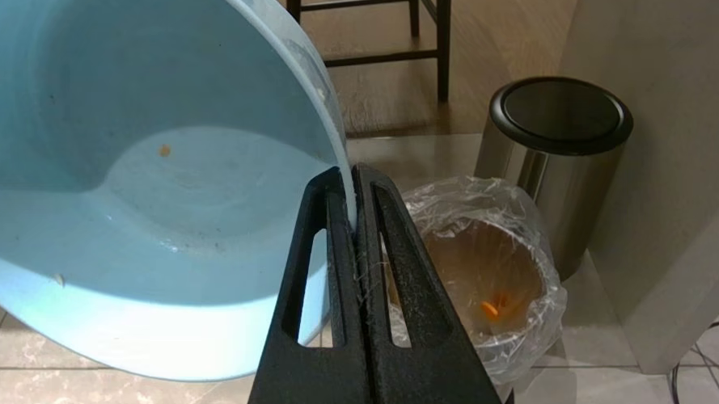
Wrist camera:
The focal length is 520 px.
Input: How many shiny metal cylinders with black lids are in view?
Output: one
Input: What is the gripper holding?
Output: the rim of a light blue bowl or basin
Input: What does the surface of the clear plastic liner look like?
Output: crinkled and wrinkled
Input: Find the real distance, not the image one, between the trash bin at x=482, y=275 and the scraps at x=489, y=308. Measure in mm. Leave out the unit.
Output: 56
